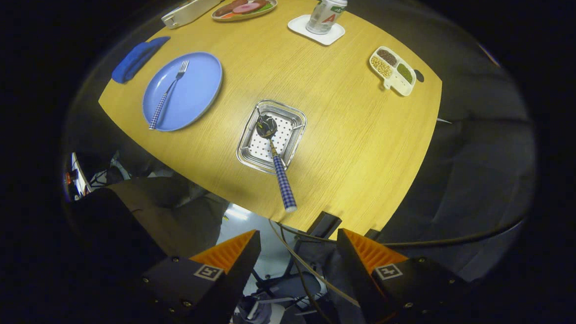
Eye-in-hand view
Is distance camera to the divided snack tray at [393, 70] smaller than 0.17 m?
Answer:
No.
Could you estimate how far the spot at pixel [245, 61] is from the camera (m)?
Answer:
Approximately 0.279 m.
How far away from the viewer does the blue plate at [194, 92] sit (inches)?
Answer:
Approximately 10.6 in.
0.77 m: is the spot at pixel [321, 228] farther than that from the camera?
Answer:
No.
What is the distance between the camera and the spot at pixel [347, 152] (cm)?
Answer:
Approximately 32.6 cm.
